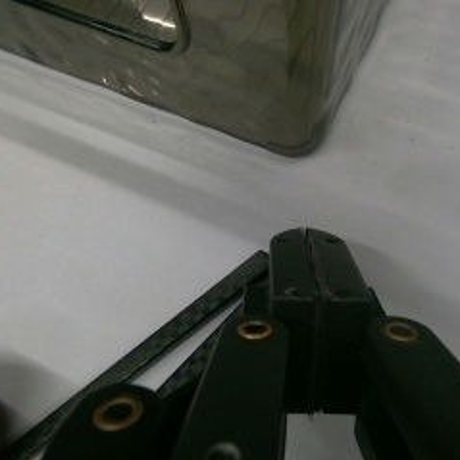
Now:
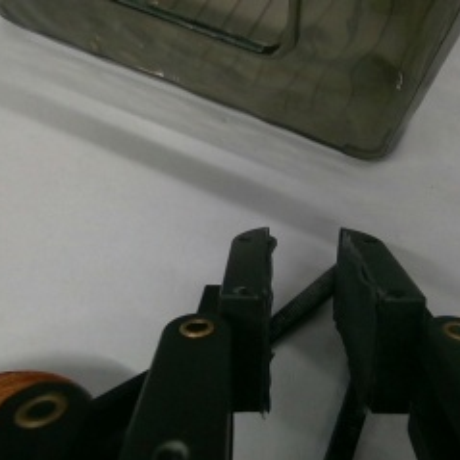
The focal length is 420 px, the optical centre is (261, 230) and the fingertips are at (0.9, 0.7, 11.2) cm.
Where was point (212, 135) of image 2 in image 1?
[141, 136]
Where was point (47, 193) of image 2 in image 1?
out of view
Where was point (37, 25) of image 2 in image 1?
out of view
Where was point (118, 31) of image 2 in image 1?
[44, 36]
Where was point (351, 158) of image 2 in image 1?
[274, 155]
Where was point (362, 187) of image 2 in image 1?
[285, 183]
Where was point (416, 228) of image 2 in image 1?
[338, 223]
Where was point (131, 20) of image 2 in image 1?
[51, 23]
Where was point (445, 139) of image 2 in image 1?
[372, 134]
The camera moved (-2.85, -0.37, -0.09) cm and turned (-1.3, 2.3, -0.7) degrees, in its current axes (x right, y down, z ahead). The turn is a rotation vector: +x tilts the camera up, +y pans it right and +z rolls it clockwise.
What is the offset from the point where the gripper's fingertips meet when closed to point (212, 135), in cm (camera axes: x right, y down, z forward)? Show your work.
Match in image 1: (141, 136)
Lens distortion: small
Corrected for the turn = (141, 136) rotated by (1.3, -2.3, 0.7) degrees = (123, 123)
Disparity in x = 123 − 212 = -89 px
Pixels from centre = 123 − 261 = -138 px
Depth = (focal length × move right − pixels from centre × move ahead) / disparity = (420 × (-2.85) − (-138) × (-0.09)) / (-89) = (-1197 − 12.42) / (-89) = -1209.42 / (-89) = 13.6 cm
Right of the camera = (x − centre x) × depth / focal length = (212 − 261) × 13.6 / 420 = -1.6 cm
Down from the camera = (y − centre y) × depth / focal length = (135 − 230) × 13.6 / 420 = -3.1 cm
Offset = (right, down, depth) − fingertips = (-1.6, -3.1, 13.6) − (0.9, 0.7, 11.2) = (-2.5, -3.8, 2.4) cm
Would closing now pinch that exact spot? no
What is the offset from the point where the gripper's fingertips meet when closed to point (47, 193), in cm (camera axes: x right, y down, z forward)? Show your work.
Match in image 1: out of view, so can't triangulate
Depth ≈ 12.9 cm
Right of the camera = (x − centre x) × depth / focal length = (47 − 261) × 12.9 / 420 = -6.6 cm
Down from the camera = (y − centre y) × depth / focal length = (193 − 230) × 12.9 / 420 = -1.1 cm
Offset = (right, down, depth) − fingertips = (-6.6, -1.1, 12.9) − (0.9, 0.7, 11.2) = (-7.5, -1.8, 1.7) cm
Would closing now pinch that exact spot? no
